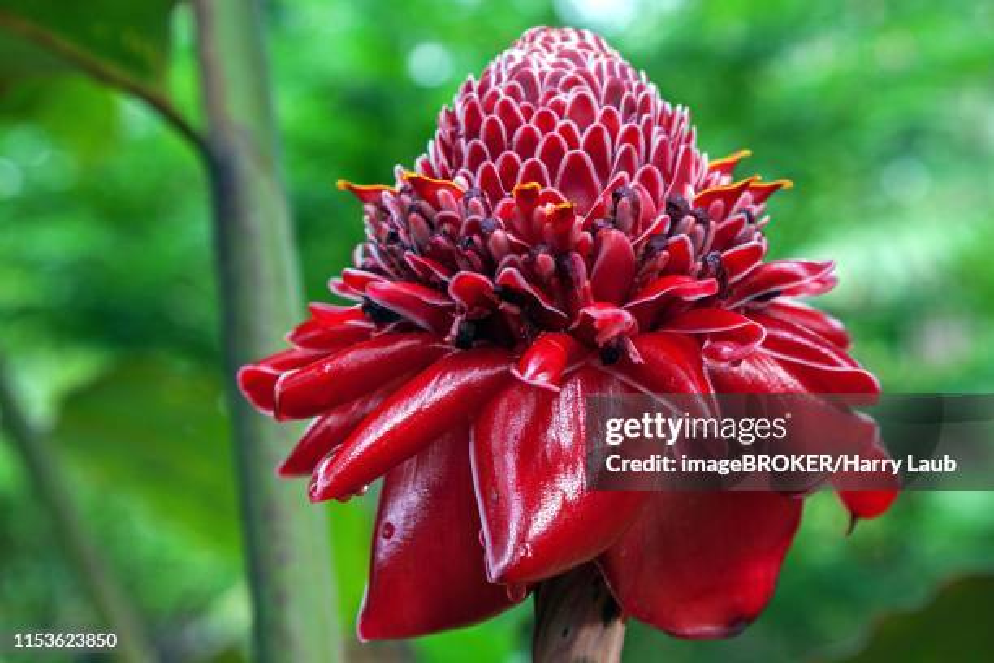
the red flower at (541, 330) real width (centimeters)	14
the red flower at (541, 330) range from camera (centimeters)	36
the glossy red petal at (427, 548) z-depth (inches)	14
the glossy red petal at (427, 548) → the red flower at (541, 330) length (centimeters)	6
